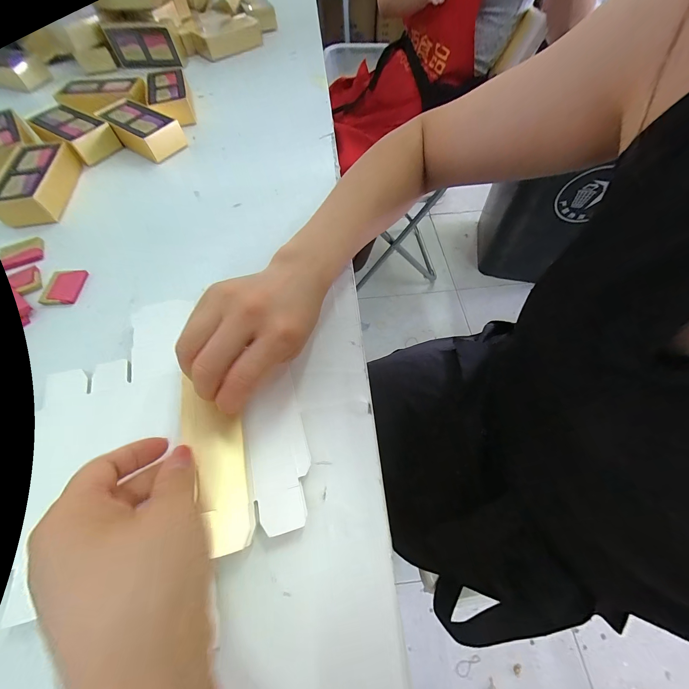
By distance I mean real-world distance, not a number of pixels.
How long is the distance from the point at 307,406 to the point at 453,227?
1327mm

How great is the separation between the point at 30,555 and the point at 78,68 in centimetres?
77.2

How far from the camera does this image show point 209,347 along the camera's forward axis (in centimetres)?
17.7

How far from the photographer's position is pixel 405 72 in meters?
0.713

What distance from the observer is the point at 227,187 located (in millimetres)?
510

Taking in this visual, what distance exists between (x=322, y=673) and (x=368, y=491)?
95 millimetres

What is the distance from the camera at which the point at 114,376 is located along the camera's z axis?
23.9 cm

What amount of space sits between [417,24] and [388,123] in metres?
0.193

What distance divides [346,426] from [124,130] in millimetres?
472

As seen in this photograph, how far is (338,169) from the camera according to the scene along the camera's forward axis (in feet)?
1.288

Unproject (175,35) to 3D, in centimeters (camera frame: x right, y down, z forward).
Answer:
(-29.9, -54.8, 52.4)

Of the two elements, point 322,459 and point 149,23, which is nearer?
point 322,459

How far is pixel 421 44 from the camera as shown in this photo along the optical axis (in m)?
0.683

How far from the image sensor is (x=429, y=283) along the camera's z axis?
3.928ft

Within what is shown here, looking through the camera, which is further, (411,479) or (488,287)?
(488,287)

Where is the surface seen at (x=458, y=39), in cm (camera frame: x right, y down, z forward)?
(24.6, -65.8, 63.7)

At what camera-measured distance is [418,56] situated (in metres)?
0.694

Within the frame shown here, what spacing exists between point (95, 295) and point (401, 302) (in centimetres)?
99.1

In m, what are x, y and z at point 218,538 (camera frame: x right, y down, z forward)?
(-0.073, 0.112, 0.171)

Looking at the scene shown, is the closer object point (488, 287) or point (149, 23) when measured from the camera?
point (149, 23)

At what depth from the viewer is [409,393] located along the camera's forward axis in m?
0.400

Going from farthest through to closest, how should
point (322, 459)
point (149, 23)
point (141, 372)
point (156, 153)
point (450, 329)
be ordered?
point (450, 329) > point (149, 23) > point (156, 153) > point (141, 372) > point (322, 459)

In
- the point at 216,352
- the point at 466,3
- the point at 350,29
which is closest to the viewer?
the point at 216,352
